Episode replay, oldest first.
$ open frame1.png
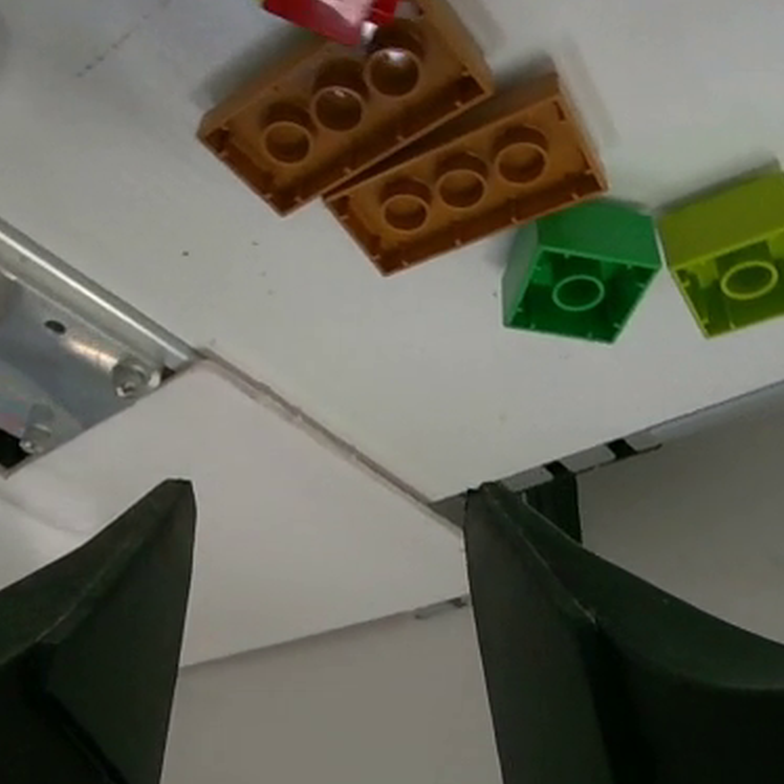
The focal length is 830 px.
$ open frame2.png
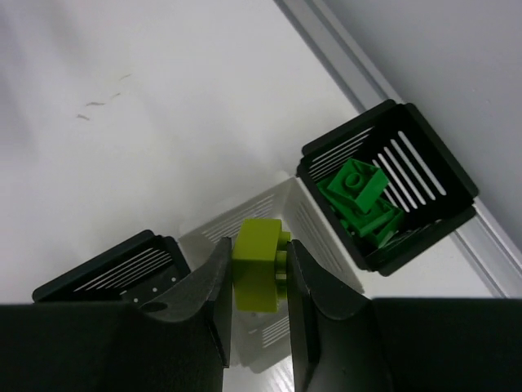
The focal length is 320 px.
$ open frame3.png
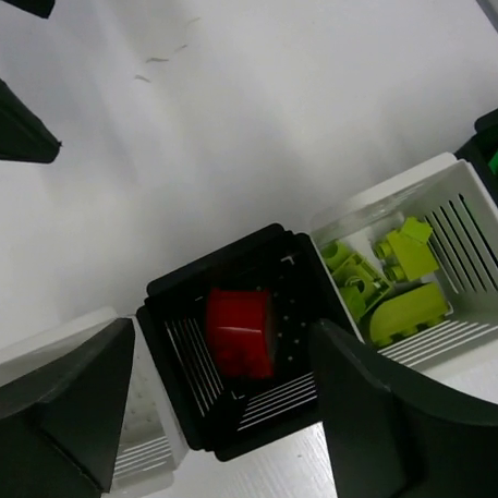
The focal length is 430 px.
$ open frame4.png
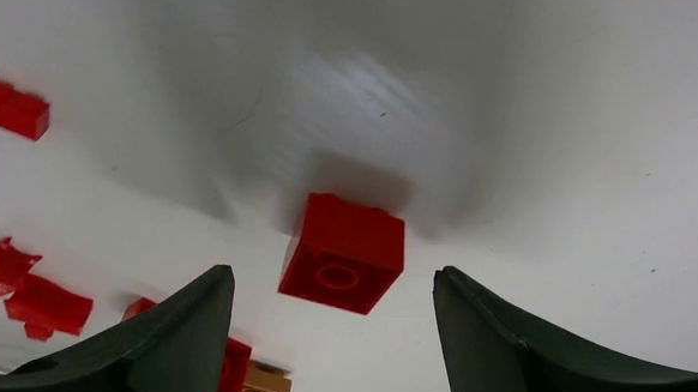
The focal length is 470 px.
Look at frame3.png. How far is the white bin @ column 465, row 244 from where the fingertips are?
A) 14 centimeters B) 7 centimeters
A
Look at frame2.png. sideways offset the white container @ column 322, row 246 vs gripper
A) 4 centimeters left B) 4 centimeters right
B
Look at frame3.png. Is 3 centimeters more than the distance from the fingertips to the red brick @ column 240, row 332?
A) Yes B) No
B
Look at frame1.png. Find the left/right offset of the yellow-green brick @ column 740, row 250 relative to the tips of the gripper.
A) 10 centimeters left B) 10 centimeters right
B
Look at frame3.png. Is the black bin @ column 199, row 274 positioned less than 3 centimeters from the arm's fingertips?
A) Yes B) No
B
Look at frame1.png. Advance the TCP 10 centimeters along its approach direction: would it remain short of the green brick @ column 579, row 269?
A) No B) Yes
A
